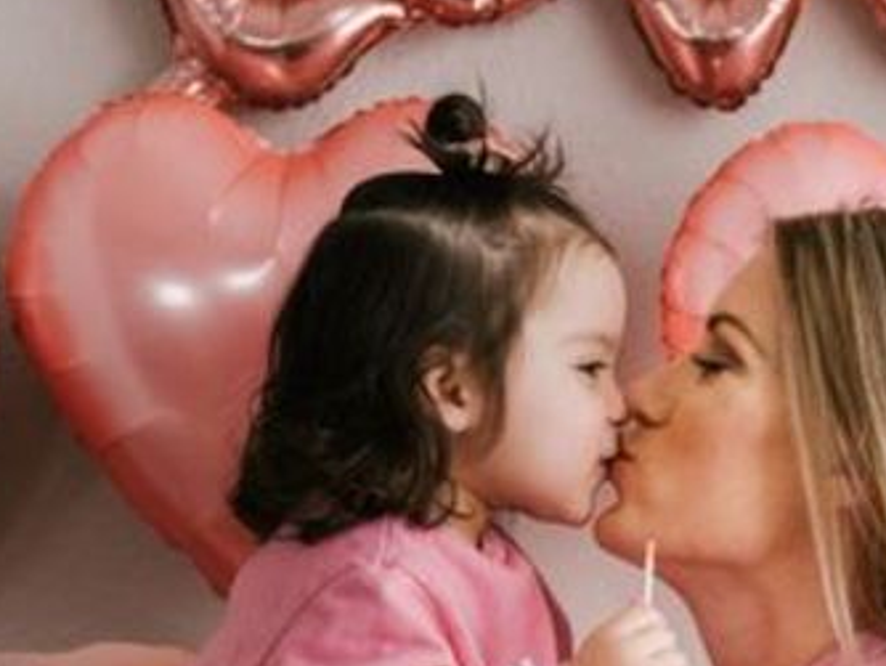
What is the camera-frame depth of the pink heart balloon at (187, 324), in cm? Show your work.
Edges: (421, 98), (205, 581)
True size parallel to the image plane ≈ 37.1 cm
Apparent size = √((421 − 205)² + (581 − 98)²) = 529 px
Focal length ≈ 2980 px
Depth = focal length × true size / apparent size = 2980 × 37.1 / 529 = 209.0 cm
